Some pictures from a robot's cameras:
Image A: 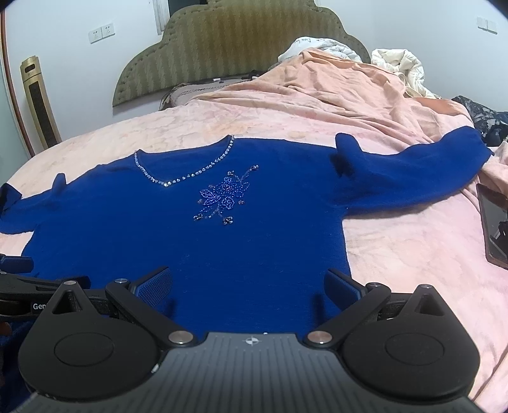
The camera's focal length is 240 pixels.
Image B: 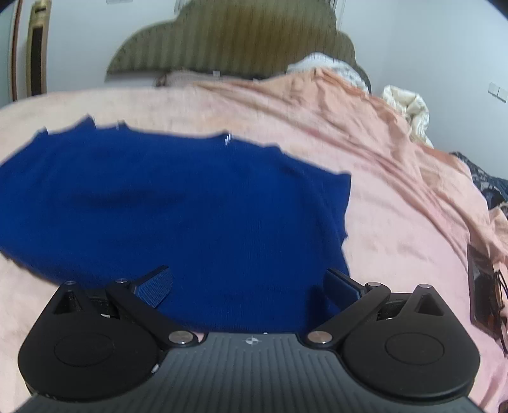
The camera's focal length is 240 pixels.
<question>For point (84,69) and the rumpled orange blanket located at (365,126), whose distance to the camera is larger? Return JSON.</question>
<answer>{"estimate": "point (84,69)"}</answer>
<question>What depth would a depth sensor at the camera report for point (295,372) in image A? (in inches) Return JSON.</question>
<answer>{"estimate_in": 1.7}</answer>
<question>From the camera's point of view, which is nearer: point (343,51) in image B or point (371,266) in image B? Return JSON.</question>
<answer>{"estimate": "point (371,266) in image B"}</answer>
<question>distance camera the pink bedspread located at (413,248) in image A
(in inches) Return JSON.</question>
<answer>{"estimate_in": 7.5}</answer>
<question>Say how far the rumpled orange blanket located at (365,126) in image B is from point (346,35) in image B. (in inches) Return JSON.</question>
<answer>{"estimate_in": 59.6}</answer>
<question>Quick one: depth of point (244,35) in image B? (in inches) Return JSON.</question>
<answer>{"estimate_in": 47.2}</answer>
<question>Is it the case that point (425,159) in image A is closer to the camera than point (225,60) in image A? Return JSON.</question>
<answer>{"estimate": true}</answer>
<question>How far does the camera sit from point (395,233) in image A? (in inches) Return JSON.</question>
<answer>{"estimate_in": 8.1}</answer>
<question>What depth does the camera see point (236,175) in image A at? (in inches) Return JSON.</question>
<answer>{"estimate_in": 12.5}</answer>
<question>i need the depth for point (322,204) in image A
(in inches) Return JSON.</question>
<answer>{"estimate_in": 9.6}</answer>
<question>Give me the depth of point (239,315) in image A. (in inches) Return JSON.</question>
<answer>{"estimate_in": 6.3}</answer>
